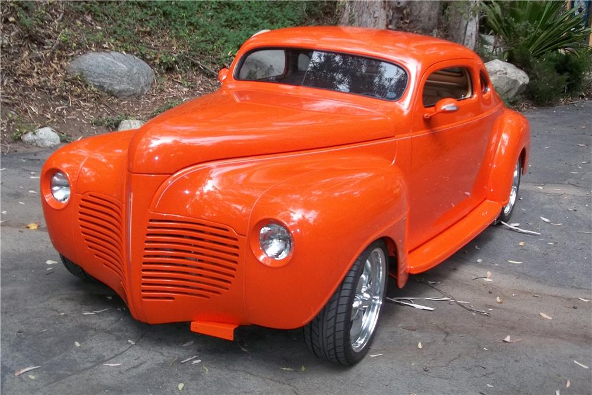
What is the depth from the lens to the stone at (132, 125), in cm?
783.2
